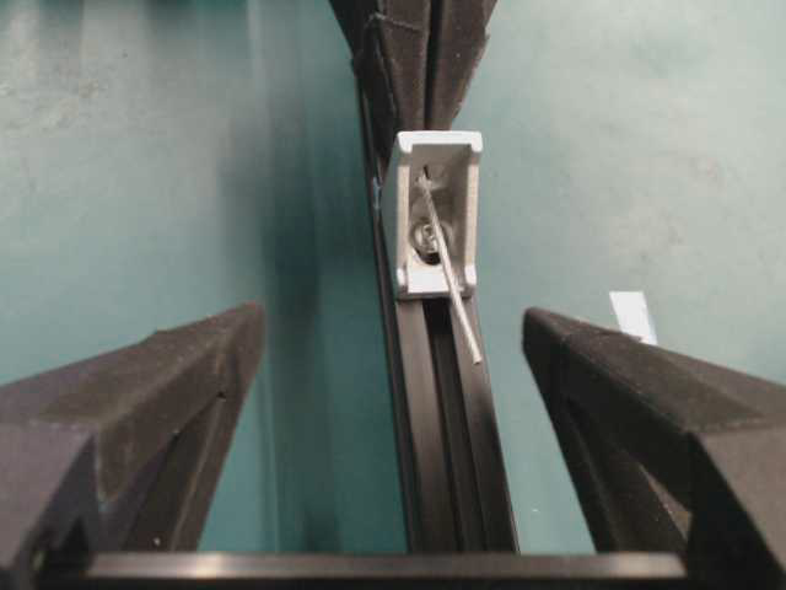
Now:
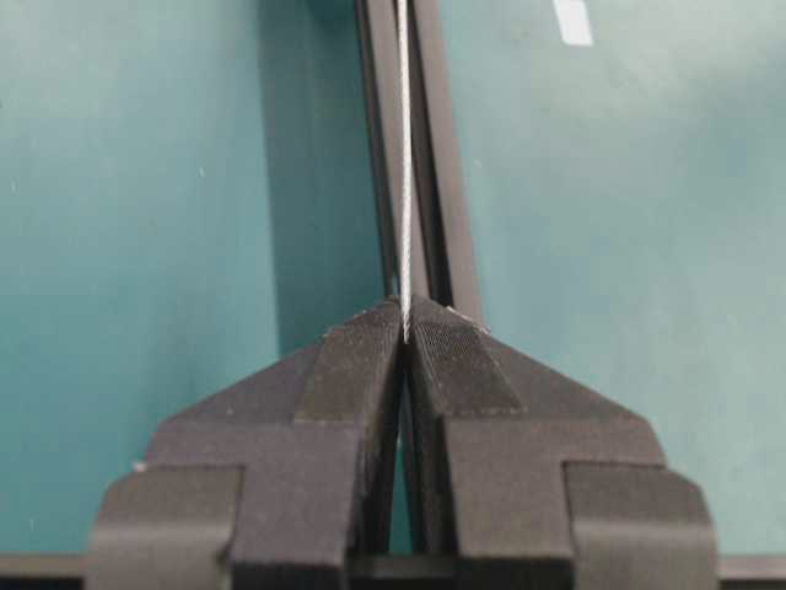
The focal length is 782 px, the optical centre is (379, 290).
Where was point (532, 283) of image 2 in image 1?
out of view
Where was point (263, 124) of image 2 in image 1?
[275, 473]
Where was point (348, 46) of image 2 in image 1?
[376, 365]
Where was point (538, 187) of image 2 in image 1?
hidden
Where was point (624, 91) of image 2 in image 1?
hidden
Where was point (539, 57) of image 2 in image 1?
hidden
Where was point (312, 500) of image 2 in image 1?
moved
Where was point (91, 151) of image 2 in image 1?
hidden
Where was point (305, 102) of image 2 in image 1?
[325, 441]
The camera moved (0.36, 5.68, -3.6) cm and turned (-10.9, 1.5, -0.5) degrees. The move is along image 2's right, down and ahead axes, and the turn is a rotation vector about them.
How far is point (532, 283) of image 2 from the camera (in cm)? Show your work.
Match in image 1: out of view, so can't triangulate
Estimated depth ≈ 23.0 cm
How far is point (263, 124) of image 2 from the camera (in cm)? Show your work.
Match in image 1: (275, 473)
Lens distortion: small
Without the rotation = (275, 473) rotated by (10.9, -1.5, 0.5) degrees = (256, 320)
Shift in y = 320 - 124 = 196 px
Pixels from centre = 320 - 290 = 30 px
Depth = (focal length * move down - pixels from centre * move ahead) / shift = (782 * 5.68 - 30 * (-3.6)) / 196 = (4441.76 - (-108)) / 196 = 4549.76 / 196 = 23.2 cm
